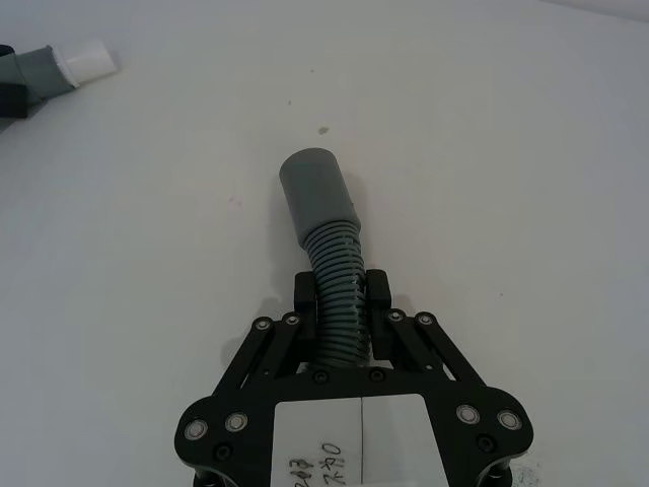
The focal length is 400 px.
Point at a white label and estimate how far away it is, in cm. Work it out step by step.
Position in the image: (360, 431)
Endpoints: (273, 440), (434, 440)
Size in the image = 434 - 273 = 161 px
True size: about 4.1 cm
Depth = focal length * true size / size in the image = 400 * 4.1 / 161 = 10.2 cm
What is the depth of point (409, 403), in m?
0.11
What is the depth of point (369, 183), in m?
0.18
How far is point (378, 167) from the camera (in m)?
0.18
